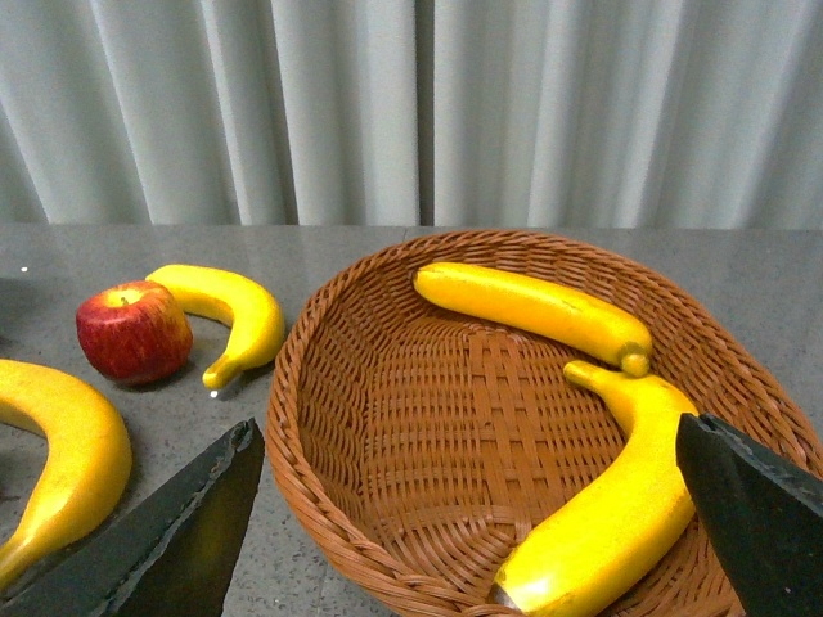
Q: how far do the fingers have to go forward to get to the long yellow banana at (44,401)
Tell me briefly.
A: The long yellow banana at (44,401) is 16.1 centimeters ahead.
Q: How far should I advance the hand so its fingertips are level with the wicker basket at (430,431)? Tell me briefly.
A: That'd be 16.0 centimeters.
Q: gripper has to go left to reach the long yellow banana at (44,401)? Write 1 for yes and 0 for no.
A: 1
Q: How much up or down, in tool terms, separates the jaws' aim from the wicker basket? Tell me briefly.
A: 14.9 centimeters down in the wrist view.
